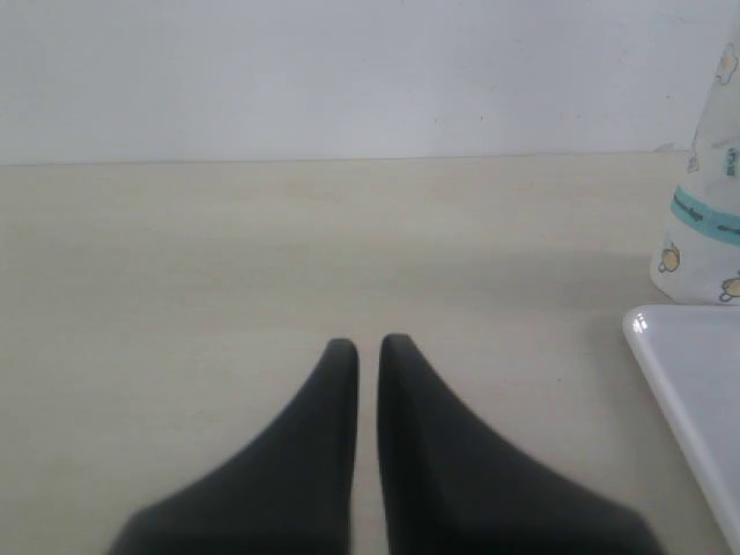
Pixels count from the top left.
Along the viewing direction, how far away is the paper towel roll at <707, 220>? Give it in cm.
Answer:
~39.8 centimetres
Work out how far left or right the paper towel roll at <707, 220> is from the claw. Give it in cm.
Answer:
23.3 centimetres right
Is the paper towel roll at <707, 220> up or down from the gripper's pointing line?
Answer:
down
